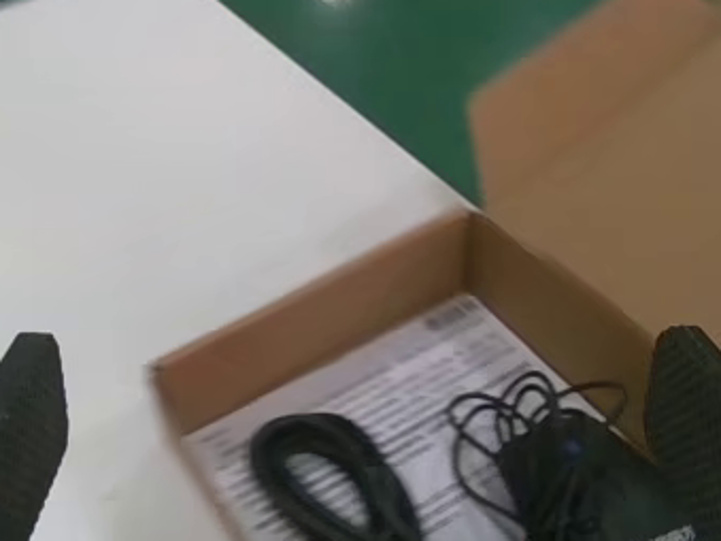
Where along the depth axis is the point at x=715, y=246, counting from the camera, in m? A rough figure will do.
0.38 m
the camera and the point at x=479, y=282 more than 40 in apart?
no
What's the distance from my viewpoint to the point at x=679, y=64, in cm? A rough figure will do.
43 cm
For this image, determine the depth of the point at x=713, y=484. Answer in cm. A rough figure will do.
13 cm
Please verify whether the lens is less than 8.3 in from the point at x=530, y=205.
no
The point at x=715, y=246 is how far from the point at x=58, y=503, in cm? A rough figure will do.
29 cm
